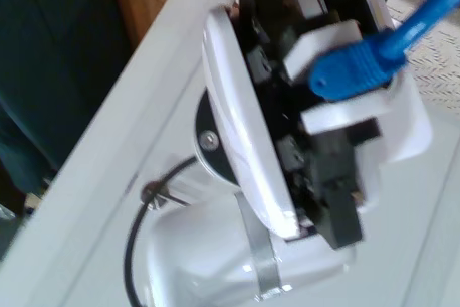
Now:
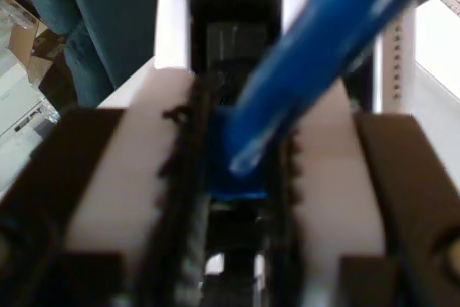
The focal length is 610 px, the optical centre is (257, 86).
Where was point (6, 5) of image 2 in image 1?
out of view
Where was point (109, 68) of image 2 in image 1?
[39, 143]
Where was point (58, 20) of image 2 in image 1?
out of view
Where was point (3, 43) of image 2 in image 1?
out of view
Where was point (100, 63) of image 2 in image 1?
[28, 141]
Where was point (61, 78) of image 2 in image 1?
out of view
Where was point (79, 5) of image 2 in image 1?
out of view
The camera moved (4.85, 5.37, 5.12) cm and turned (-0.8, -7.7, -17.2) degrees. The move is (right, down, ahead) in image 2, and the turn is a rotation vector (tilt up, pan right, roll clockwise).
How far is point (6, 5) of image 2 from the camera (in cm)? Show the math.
In image 1: out of view, so can't triangulate
Estimated depth: about 366.9 cm
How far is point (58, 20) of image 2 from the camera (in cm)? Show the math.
In image 1: out of view, so can't triangulate
Estimated depth: about 230.3 cm
